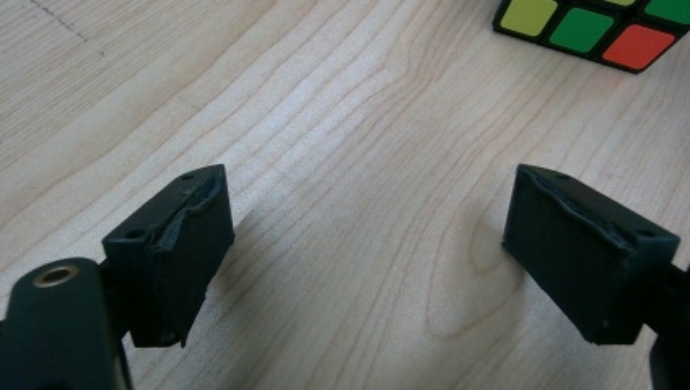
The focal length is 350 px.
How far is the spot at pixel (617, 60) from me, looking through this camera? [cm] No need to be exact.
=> ~12 centimetres
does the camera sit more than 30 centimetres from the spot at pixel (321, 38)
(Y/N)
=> N
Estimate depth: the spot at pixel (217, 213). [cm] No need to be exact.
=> ~8 centimetres
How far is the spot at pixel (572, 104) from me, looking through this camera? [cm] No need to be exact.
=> ~12 centimetres
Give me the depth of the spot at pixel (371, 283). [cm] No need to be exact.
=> ~10 centimetres
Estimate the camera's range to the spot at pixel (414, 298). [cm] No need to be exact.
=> ~9 centimetres
